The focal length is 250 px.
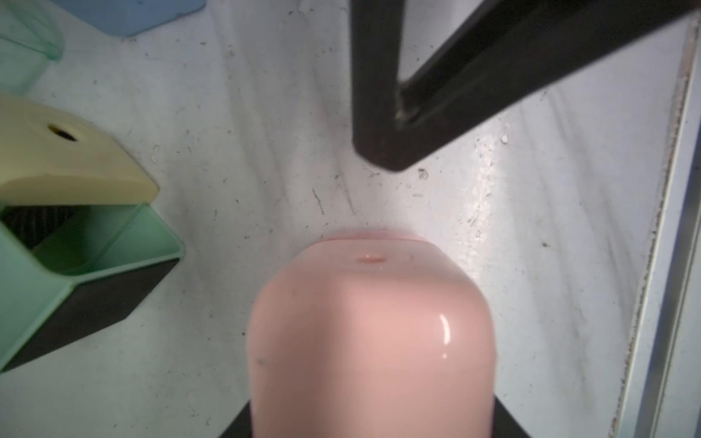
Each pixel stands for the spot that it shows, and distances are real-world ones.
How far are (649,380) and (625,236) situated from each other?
73 millimetres

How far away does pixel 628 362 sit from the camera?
125 mm

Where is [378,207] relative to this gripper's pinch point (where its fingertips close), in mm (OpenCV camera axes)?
(7, -56, 26)

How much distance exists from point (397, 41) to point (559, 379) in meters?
0.164

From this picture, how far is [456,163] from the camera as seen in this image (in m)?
0.120

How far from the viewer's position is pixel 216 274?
125mm

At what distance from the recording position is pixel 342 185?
12.1 centimetres

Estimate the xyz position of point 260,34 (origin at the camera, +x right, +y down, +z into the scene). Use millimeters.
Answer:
(-49, -83, 118)

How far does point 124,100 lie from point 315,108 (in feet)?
0.310

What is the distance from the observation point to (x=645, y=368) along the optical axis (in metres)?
0.125

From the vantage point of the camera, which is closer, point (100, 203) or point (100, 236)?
point (100, 203)

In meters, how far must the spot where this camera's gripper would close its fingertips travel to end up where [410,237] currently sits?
0.055

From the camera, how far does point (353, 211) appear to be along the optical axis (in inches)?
4.80

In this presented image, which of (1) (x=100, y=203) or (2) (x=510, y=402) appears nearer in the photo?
(1) (x=100, y=203)

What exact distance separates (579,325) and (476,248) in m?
0.064

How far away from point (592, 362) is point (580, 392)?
0.016m

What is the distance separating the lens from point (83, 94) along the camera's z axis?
12.1cm

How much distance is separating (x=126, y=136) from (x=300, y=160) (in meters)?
0.088

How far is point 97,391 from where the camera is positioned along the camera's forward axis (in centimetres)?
13.1

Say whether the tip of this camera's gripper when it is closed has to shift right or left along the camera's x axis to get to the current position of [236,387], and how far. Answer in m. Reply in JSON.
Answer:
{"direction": "left", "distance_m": 0.067}

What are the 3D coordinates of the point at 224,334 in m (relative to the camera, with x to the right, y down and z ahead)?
(-0.072, 0.056, 0.127)

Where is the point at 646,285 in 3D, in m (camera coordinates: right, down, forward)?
(0.142, 0.031, 0.123)

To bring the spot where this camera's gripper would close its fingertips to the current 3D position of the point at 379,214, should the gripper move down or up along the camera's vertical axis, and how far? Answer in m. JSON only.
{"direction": "up", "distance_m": 0.053}

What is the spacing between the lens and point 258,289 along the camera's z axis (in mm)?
125
